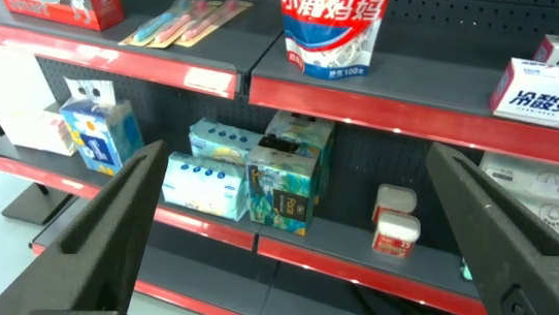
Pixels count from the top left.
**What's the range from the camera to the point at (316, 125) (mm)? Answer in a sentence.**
The range from the camera to the point at (316, 125) is 786 mm.

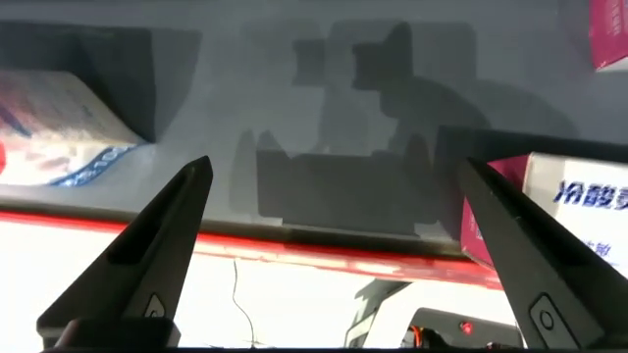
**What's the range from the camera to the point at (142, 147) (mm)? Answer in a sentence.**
The range from the camera to the point at (142, 147) is 192 mm.

